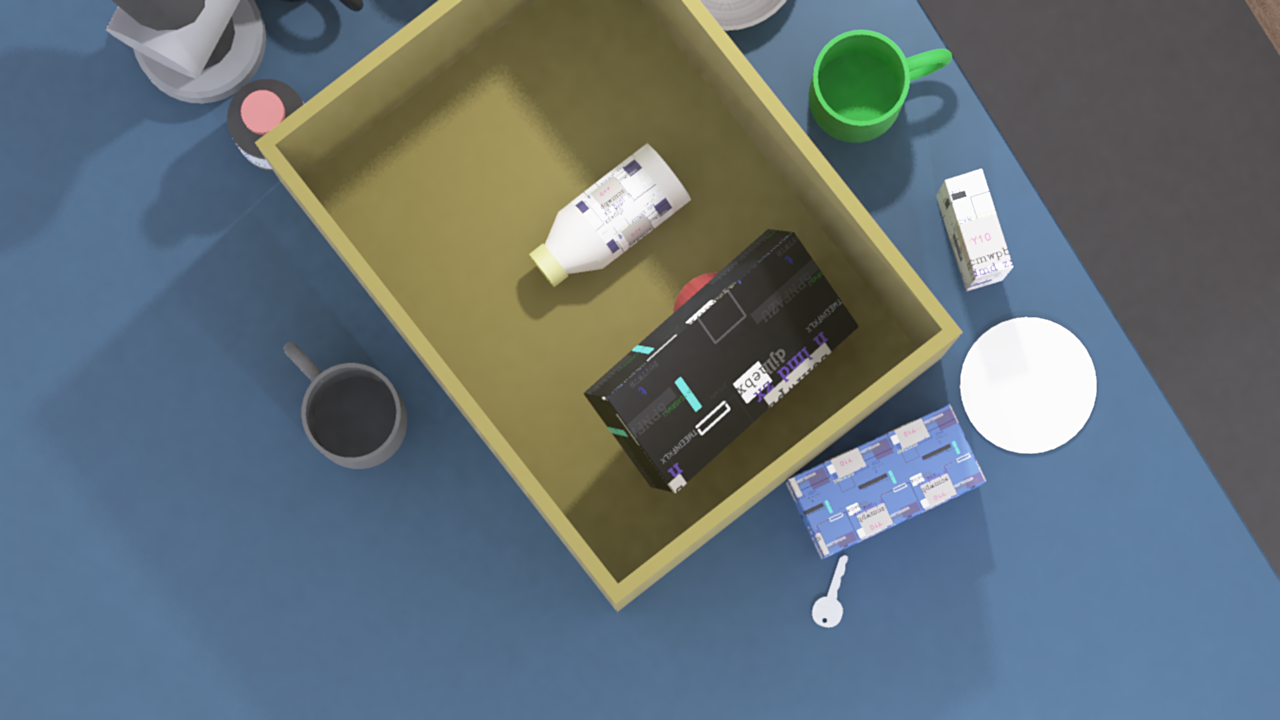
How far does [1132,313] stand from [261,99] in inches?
43.16

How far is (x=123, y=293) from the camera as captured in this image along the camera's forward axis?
322.8 cm

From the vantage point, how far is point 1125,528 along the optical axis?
321.4cm

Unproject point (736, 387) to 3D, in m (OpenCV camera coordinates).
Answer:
(0.068, 0.019, 3.121)

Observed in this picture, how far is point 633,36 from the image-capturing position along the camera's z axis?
10.631 ft

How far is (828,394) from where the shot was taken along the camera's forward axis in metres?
3.219

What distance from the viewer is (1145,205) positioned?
12.976 feet

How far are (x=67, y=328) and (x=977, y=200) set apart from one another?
67.0 cm

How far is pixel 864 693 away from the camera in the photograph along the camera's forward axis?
10.513 feet

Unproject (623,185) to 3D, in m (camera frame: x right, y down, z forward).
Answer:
(-0.012, -0.126, 3.181)

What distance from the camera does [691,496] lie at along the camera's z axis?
321.3 cm

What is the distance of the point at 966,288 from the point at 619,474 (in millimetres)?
287

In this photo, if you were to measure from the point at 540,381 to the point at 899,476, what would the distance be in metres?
0.275

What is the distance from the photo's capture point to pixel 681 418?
310.4cm

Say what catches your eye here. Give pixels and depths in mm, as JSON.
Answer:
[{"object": "key", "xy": [830, 602], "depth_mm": 3206}]

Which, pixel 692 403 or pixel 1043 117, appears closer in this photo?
pixel 692 403
